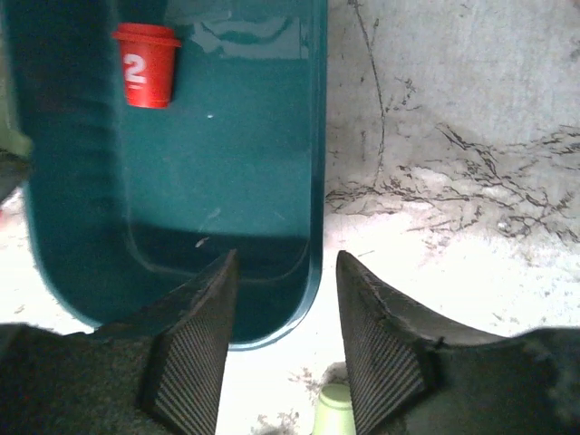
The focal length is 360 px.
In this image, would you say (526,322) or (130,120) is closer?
(526,322)

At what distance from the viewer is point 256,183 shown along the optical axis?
22.3cm

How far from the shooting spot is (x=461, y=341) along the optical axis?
60 millimetres

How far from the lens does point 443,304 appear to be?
0.694 ft

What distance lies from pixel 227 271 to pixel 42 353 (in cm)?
8.4

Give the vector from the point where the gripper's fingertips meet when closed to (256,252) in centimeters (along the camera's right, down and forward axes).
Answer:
(-1.8, 0.3, 8.2)

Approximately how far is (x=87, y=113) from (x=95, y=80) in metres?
0.023

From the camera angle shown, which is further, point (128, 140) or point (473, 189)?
point (128, 140)

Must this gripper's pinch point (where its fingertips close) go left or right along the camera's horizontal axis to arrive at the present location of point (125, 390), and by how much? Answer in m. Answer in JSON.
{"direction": "left", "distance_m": 0.019}

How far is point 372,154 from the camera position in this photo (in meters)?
0.207

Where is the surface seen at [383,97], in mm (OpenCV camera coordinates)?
(52, -69, 200)

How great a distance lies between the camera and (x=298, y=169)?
21.5 cm

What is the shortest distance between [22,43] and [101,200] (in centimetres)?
9.4

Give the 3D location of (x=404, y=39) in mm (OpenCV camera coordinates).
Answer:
(61, -98, 192)

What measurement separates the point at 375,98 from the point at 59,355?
0.645 ft

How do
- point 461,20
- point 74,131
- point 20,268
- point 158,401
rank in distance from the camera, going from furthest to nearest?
point 20,268 > point 74,131 > point 461,20 > point 158,401

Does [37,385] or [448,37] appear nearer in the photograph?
[37,385]

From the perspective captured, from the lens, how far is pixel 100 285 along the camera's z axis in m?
0.216

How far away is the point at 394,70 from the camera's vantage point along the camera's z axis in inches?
7.72

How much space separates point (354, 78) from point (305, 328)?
159mm

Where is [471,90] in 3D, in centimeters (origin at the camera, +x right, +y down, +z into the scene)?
(9.6, -6.9, 18.8)

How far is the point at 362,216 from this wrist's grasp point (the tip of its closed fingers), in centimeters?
8.4

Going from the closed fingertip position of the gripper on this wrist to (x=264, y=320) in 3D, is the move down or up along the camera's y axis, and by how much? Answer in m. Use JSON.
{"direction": "down", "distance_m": 0.034}

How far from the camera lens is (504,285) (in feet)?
0.660

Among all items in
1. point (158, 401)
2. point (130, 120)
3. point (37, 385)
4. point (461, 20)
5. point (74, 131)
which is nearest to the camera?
point (37, 385)

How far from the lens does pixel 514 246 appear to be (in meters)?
0.196

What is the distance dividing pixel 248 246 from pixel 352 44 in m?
0.135
